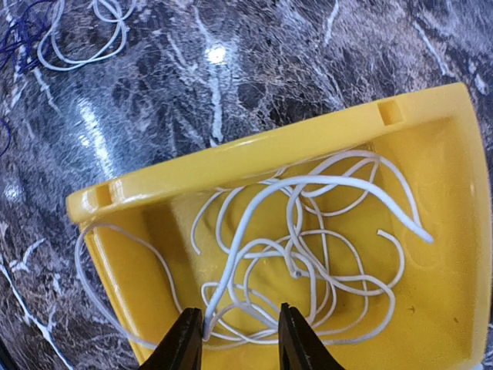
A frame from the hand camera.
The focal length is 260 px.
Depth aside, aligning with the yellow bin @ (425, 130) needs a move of 2.7 in to the right and 2.8 in up.
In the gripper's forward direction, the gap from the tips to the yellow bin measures 0.8 in.
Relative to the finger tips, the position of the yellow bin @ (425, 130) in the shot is higher.
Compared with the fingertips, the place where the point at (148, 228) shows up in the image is higher.
